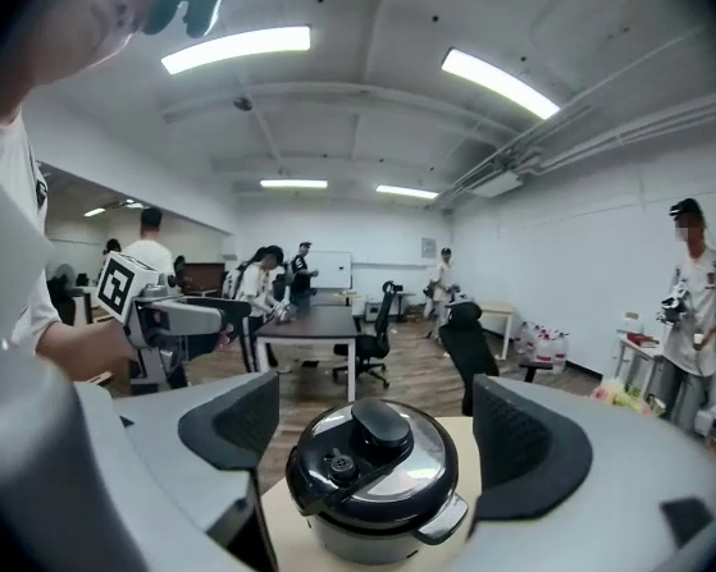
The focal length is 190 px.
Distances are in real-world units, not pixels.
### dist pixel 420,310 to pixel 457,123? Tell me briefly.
Approximately 4.26m.

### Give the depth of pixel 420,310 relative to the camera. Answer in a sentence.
That's 5.06m.

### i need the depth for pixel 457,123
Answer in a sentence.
The camera is 2.05m from pixel 457,123.

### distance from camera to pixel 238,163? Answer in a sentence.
That's 3.29m.

